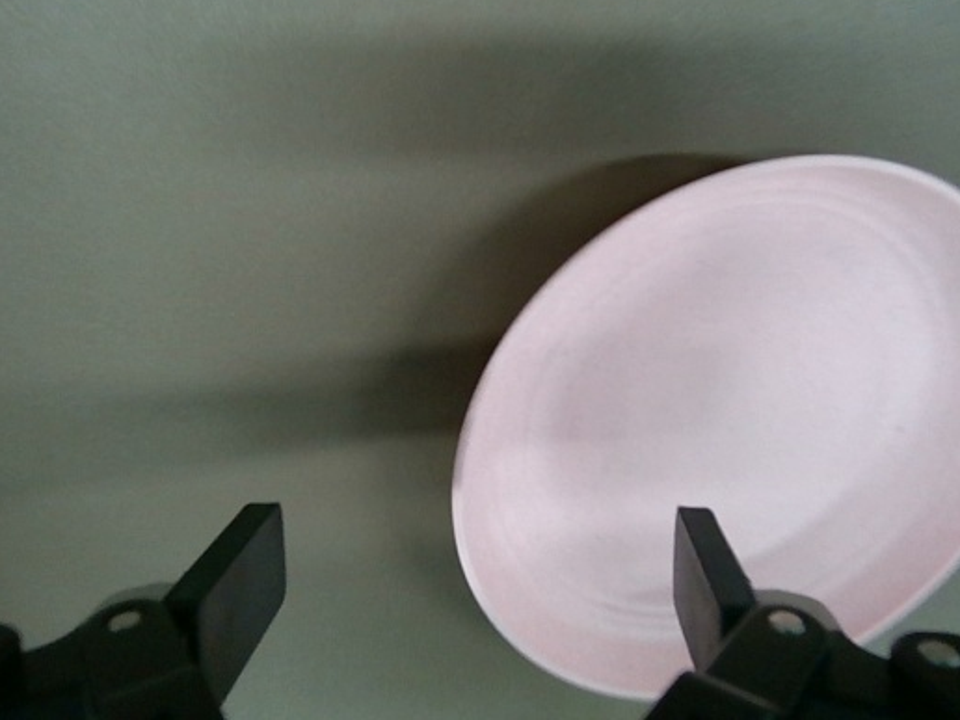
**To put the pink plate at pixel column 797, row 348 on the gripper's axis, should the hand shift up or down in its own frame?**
up

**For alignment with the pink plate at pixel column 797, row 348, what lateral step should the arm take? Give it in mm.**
106 mm right

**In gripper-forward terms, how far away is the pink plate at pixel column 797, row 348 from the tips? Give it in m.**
0.091 m

